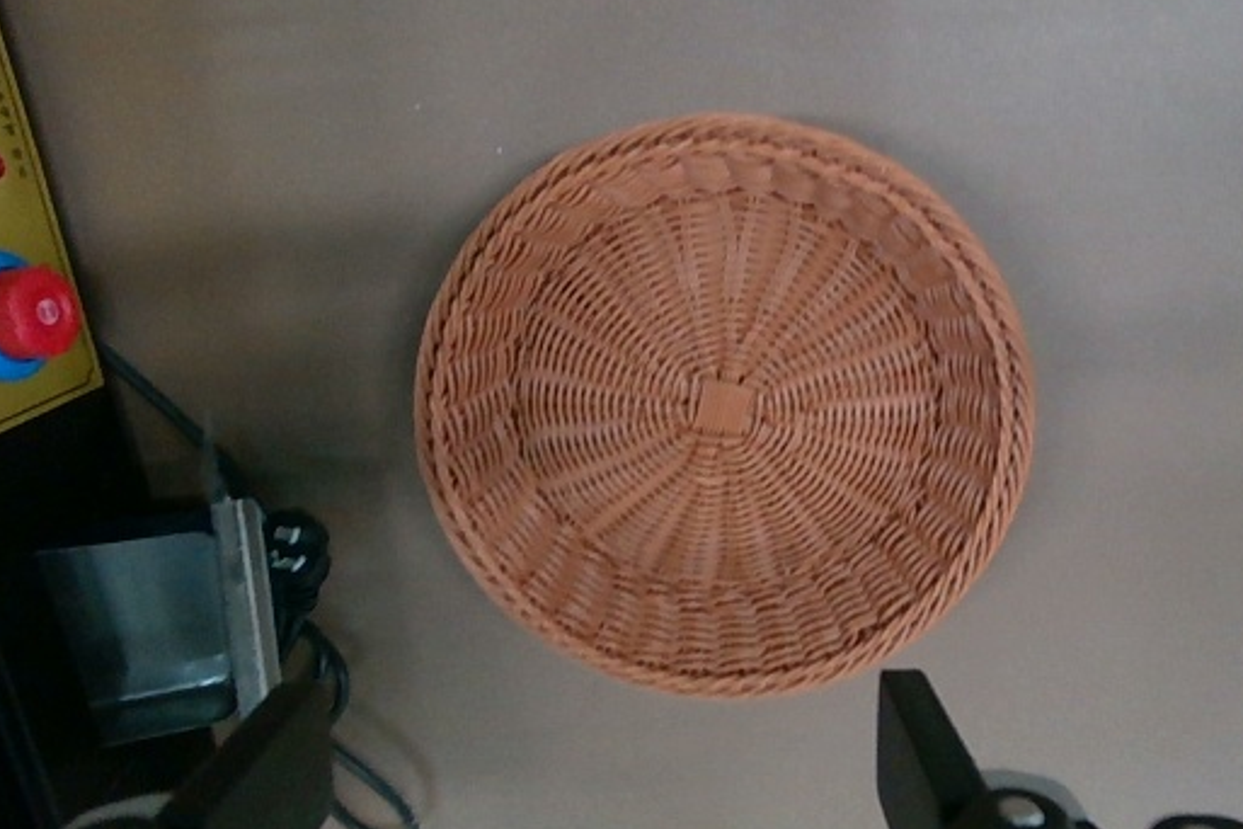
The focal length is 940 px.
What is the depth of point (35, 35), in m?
0.450
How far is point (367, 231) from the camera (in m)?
0.475
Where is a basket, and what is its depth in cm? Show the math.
Pixel: (723, 403)
Edges: (415, 404), (1030, 404)
Span in the image = 1030 - 415 = 615 px
Real span ~ 28.9 cm
Depth = focal length * real span / span in the image = 940 * 28.9 / 615 = 44.2 cm
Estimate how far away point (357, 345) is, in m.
0.492
